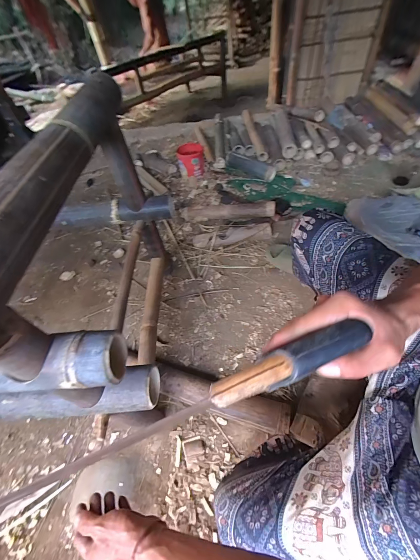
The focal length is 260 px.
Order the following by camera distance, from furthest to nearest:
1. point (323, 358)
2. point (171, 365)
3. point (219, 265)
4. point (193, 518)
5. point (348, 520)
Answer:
point (219, 265) > point (171, 365) > point (193, 518) > point (348, 520) > point (323, 358)

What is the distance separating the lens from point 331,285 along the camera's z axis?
1.557 feet

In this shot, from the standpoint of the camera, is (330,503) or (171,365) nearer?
(330,503)

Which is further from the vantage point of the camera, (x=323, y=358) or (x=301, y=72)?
(x=301, y=72)

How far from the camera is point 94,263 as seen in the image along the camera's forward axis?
42.81 inches

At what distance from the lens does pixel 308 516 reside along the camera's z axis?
1.156ft

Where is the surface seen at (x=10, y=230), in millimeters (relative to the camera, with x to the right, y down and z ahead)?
(-201, -49, 260)

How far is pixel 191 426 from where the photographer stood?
66.0cm

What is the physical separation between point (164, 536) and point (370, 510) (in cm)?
26.2

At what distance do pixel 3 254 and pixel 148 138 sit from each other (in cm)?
167.2

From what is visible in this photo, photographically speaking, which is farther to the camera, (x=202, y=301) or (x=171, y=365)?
(x=202, y=301)

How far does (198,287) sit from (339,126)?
1401 mm

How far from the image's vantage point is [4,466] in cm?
66.1

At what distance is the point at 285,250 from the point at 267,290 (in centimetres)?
16.8

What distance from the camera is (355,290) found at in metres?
0.447

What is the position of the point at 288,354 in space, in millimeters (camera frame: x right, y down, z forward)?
(65, 62, 214)

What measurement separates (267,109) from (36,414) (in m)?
2.131

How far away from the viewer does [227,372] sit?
740 millimetres

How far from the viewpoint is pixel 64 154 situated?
14.33 inches

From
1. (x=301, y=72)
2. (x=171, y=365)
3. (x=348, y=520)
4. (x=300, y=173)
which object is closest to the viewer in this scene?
(x=348, y=520)

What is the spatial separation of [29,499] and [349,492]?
2.303ft

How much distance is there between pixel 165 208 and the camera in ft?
2.403

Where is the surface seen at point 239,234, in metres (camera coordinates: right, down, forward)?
(0.117, -0.184, 1.040)
